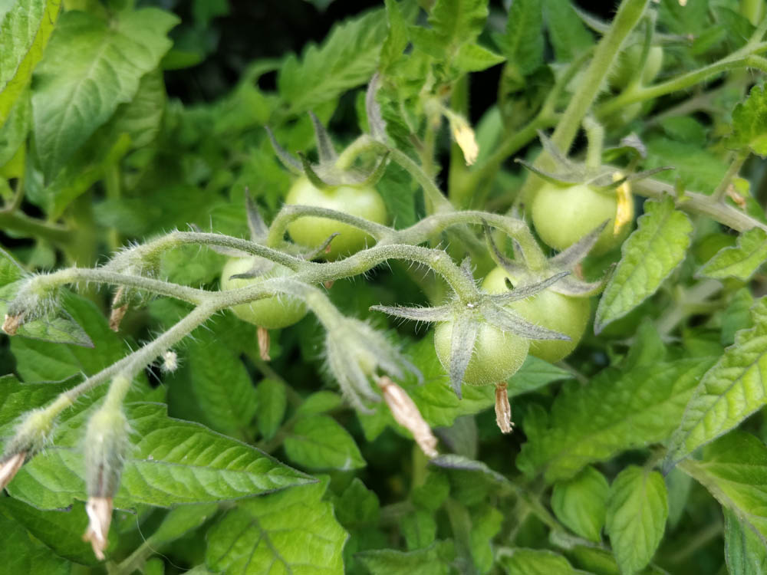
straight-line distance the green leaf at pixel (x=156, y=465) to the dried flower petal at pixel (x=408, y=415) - 5.2 cm.
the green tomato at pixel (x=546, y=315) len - 1.9 cm.
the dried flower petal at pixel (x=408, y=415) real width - 0.3 cm.
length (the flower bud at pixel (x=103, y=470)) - 2.1 cm.
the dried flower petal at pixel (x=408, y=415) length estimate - 1.3 cm.
